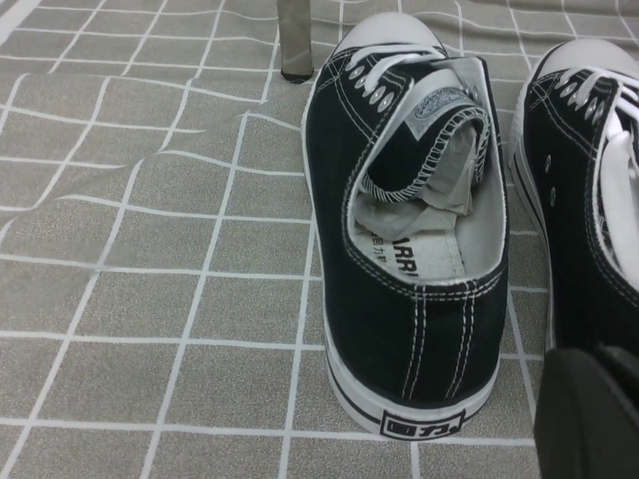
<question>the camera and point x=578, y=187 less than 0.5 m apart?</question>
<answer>yes</answer>
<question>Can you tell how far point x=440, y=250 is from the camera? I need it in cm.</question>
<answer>approximately 26.7 cm</answer>
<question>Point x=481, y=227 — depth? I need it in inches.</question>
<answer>approximately 9.8 in</answer>
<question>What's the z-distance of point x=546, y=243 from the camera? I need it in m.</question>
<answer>approximately 0.283 m</answer>
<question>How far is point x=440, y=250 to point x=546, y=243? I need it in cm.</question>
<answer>approximately 5.7 cm</answer>
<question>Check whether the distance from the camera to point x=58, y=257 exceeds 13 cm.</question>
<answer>yes</answer>
